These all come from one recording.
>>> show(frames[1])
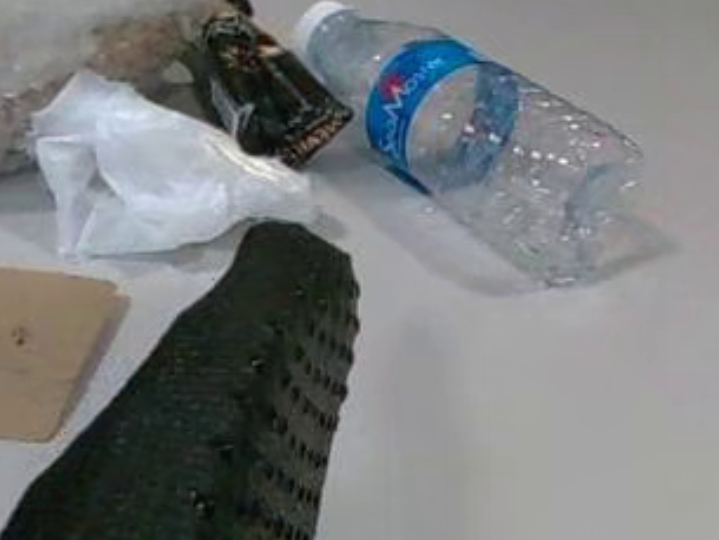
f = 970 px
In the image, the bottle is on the right.
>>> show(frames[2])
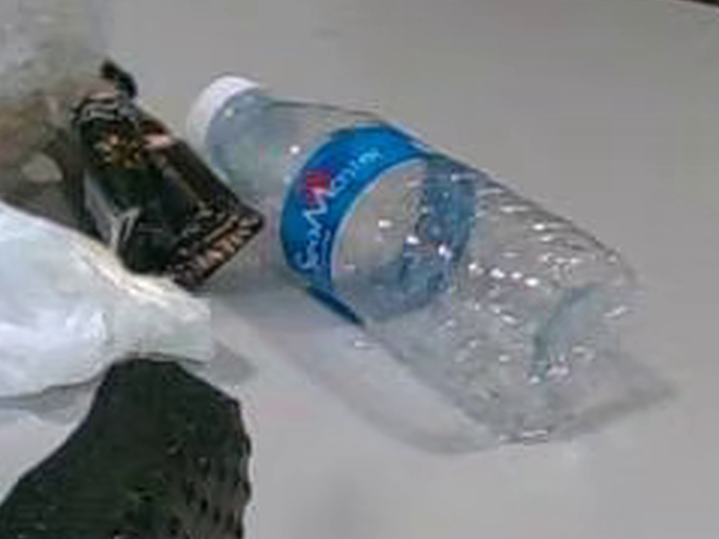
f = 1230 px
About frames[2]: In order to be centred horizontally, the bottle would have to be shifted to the left.
